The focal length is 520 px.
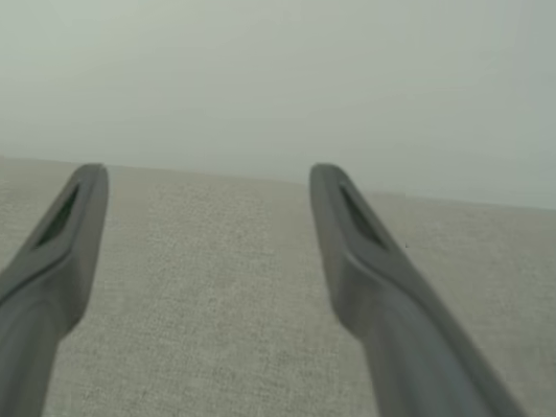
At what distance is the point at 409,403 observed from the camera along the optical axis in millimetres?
70

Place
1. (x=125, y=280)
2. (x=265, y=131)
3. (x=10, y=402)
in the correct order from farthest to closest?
(x=265, y=131), (x=125, y=280), (x=10, y=402)

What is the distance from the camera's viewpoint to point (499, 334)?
32.2cm

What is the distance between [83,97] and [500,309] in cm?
57.3

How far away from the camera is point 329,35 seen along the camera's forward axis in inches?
23.34

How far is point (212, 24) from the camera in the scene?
23.80 inches

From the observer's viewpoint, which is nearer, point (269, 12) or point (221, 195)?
point (221, 195)

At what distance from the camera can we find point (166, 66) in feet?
2.098

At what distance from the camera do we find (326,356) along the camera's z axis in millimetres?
295

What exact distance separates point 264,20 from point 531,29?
0.288 m

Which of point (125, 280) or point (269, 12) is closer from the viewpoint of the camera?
point (125, 280)

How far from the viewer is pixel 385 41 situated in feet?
1.930

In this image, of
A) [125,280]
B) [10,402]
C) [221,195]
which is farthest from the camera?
[221,195]

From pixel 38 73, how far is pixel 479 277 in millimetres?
611

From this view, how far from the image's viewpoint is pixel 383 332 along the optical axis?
79mm

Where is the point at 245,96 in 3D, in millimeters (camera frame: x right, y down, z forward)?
(-42, -144, 643)

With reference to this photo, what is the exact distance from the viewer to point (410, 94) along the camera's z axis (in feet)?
2.016

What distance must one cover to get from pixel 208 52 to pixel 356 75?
0.185 m

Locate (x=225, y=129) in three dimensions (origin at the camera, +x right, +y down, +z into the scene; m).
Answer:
(-0.071, -0.106, 0.669)

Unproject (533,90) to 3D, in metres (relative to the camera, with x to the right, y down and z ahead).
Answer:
(0.281, -0.133, 0.593)

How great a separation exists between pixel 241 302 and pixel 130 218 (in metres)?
0.139

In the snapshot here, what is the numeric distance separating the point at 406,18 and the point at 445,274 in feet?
1.077

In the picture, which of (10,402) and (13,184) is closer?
(10,402)
